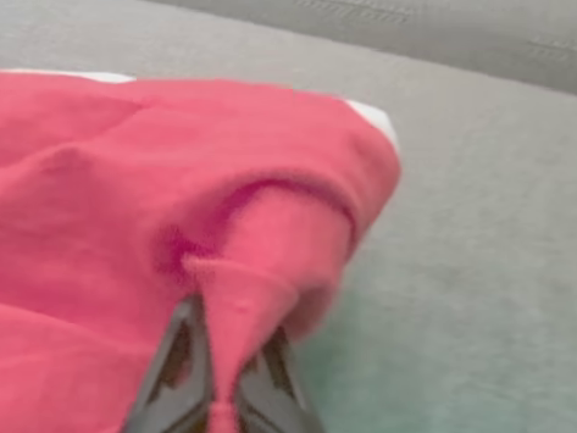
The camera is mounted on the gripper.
[INFO] Euclidean the surface at (x=279, y=406)–the surface at (x=87, y=170): 5.9 centimetres
[INFO] 3D dist the surface at (x=299, y=1) to the surface at (x=404, y=64): 21.4 centimetres
[INFO] straight-line distance the surface at (x=88, y=166) to the surface at (x=204, y=64): 17.8 centimetres
[INFO] estimated depth of the surface at (x=299, y=1): 49.3 centimetres
[INFO] distance camera to the surface at (x=98, y=198): 10.8 centimetres
[INFO] lens-to-surface at (x=404, y=64) distance: 30.7 centimetres
[INFO] depth at the surface at (x=88, y=166): 10.9 centimetres
[INFO] the surface at (x=279, y=406)-to-surface at (x=204, y=64) depth gap: 20.2 centimetres
